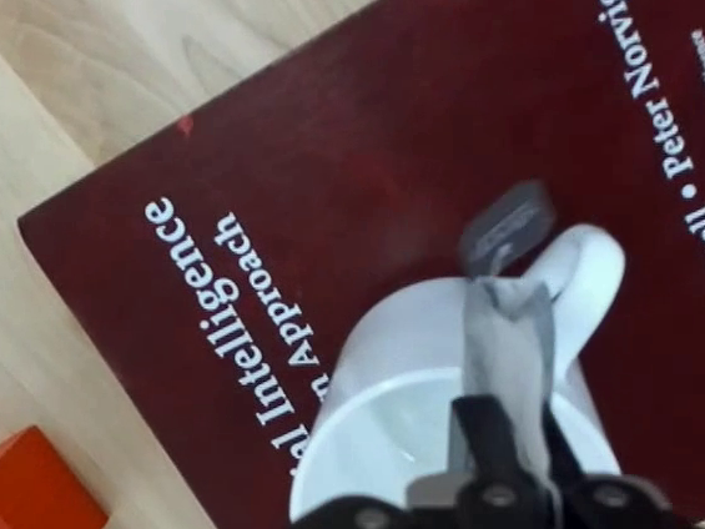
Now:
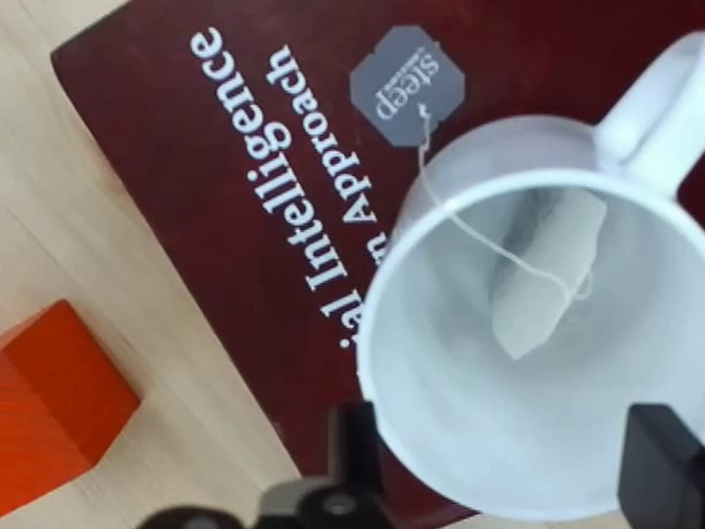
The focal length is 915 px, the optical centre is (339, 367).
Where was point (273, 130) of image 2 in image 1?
[222, 285]
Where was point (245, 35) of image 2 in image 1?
[194, 204]
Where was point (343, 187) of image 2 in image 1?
[288, 334]
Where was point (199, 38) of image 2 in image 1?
[152, 206]
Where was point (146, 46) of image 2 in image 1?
[105, 213]
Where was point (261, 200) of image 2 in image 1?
[213, 345]
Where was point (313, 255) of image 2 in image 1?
[262, 394]
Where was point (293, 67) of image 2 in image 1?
[239, 231]
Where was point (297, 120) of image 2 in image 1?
[244, 276]
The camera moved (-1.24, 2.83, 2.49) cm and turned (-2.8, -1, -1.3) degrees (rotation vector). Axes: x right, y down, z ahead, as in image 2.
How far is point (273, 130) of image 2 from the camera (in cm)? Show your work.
Match in image 1: (222, 285)
Lens distortion: small
Corrected for the turn = (222, 285) rotated by (2.8, 1, 1.3) degrees = (240, 237)
Parallax in y = 237 − 130 = 107 px
Pixels from centre = 237 − 367 = -130 px
Depth = (focal length × move down − pixels from centre × move ahead) / parallax = (915 × 2.83 − (-130) × 2.49) / 107 = (2589.45 − (-323.7)) / 107 = 2913.15 / 107 = 27.2 cm
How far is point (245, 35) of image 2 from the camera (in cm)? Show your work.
Match in image 1: (194, 204)
Lens distortion: small
Corrected for the turn = (194, 204) rotated by (2.8, 1, 1.3) degrees = (213, 155)
Parallax in y = 155 − 35 = 120 px
Pixels from centre = 155 − 367 = -212 px
Depth = (focal length × move down − pixels from centre × move ahead) / parallax = (915 × 2.83 − (-212) × 2.49) / 120 = (2589.45 − (-527.88)) / 120 = 3117.33 / 120 = 26.0 cm
